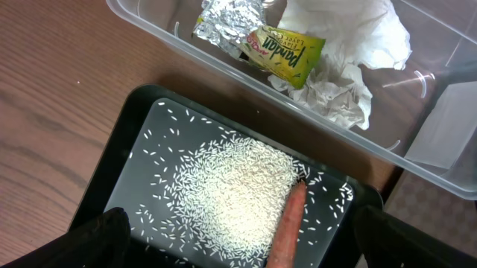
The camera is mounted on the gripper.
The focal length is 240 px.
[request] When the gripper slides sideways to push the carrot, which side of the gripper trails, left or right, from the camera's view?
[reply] left
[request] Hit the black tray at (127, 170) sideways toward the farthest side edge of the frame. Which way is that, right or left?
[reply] right
